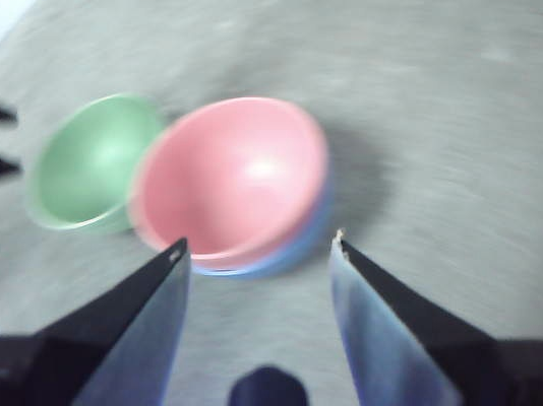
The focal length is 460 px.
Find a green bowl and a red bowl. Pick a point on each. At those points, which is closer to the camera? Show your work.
Green bowl: pixel (96, 160), depth ~ 50.1 cm
Red bowl: pixel (234, 177), depth ~ 41.4 cm
Comparison: 41.4 < 50.1
Closer: red bowl
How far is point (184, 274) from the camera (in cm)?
11.8
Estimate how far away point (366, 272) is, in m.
0.107
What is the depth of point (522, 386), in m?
0.053
